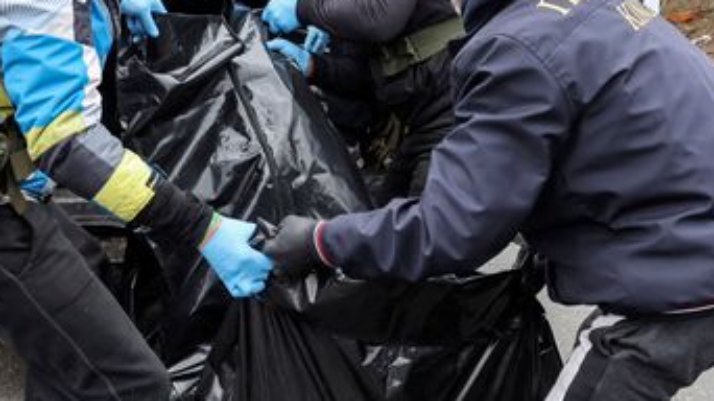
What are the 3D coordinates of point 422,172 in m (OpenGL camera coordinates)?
(0.19, 0.08, -3.38)

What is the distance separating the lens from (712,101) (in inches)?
82.3

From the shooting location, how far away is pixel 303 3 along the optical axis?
3401mm

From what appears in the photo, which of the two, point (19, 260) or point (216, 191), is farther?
point (216, 191)

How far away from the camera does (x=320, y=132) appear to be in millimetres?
2944

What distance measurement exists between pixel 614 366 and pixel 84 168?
1.04 meters

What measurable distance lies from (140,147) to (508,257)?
6.82ft

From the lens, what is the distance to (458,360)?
2.52m

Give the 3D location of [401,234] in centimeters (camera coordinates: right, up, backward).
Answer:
(8, -6, -212)

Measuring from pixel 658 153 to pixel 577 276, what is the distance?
29 centimetres

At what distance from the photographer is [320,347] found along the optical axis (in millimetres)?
2419

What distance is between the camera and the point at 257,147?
287 centimetres

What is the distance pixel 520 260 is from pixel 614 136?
0.72 m

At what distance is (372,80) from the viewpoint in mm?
3569

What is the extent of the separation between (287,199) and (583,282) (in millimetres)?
895

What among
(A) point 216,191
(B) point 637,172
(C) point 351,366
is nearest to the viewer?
(B) point 637,172

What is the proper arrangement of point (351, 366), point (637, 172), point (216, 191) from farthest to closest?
point (216, 191) → point (351, 366) → point (637, 172)

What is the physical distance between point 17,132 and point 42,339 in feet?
1.37

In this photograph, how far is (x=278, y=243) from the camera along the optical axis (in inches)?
91.1

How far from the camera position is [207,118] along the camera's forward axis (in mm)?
2986

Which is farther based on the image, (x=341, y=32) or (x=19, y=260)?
(x=341, y=32)

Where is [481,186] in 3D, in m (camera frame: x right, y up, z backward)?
(0.22, 0.02, -2.02)
